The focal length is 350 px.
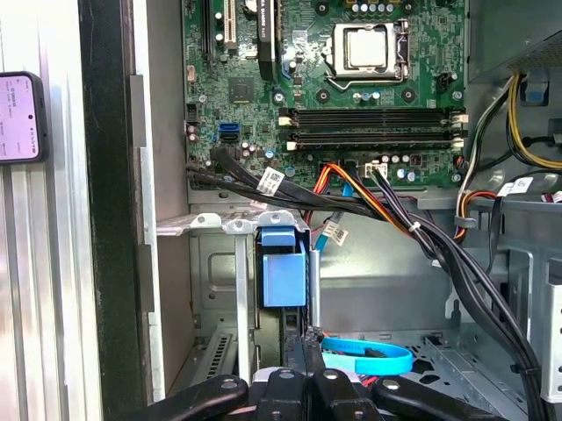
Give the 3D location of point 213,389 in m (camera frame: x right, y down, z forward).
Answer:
(-0.020, 0.053, 0.104)

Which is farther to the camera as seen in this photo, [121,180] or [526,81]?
[526,81]

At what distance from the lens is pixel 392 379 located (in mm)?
111

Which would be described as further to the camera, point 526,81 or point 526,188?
point 526,81

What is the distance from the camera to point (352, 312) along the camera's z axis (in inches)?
13.22

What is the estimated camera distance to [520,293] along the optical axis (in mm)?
305

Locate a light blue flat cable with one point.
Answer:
(364,355)

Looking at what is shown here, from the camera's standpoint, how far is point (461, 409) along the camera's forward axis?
96 millimetres

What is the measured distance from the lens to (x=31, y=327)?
0.333 metres

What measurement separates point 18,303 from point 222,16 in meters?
0.327

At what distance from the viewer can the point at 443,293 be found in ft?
1.105

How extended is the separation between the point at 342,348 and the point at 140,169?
15.3 cm

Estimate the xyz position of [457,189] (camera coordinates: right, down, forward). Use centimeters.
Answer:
(16.3, -2.3, 31.9)

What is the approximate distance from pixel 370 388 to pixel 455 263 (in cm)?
15.7

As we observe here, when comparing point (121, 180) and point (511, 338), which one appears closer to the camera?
point (121, 180)

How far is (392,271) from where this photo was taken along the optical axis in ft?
1.097

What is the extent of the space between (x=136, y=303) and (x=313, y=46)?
25.4 centimetres

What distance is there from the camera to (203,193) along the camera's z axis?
0.316 m
